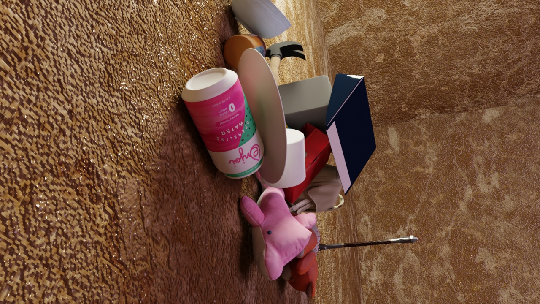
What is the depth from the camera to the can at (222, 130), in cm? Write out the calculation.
Edge pixels: (202, 71), (251, 174)
Real span parallel to the image plane: about 18.0 cm
Span in the image = sqrt((251 - 202)^2 + (174 - 71)^2) = 114 px
Focal length: about 390 px
Distance from the camera = focal length * real span / span in the image = 390 * 18.0 / 114 = 61.6 cm
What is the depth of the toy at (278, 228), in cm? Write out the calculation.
Edge pixels: (272, 187), (272, 280)
Real span parallel to the image plane: about 18.7 cm
Span in the image = 280 - 187 = 93 px
Distance from the camera = focal length * real span / span in the image = 390 * 18.7 / 93 = 78.4 cm
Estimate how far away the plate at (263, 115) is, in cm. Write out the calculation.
Edge pixels: (247, 48), (277, 181)
Real span parallel to the image plane: about 24.4 cm
Span in the image = sqrt((277 - 247)^2 + (181 - 48)^2) = 136 px
Distance from the camera = focal length * real span / span in the image = 390 * 24.4 / 136 = 70.0 cm
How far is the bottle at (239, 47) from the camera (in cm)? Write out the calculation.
Edge pixels: (223, 57), (263, 40)
Real span parallel to the image plane: about 9.3 cm
Span in the image = sqrt((263 - 223)^2 + (57 - 40)^2) = 43 px
Distance from the camera = focal length * real span / span in the image = 390 * 9.3 / 43 = 84.3 cm
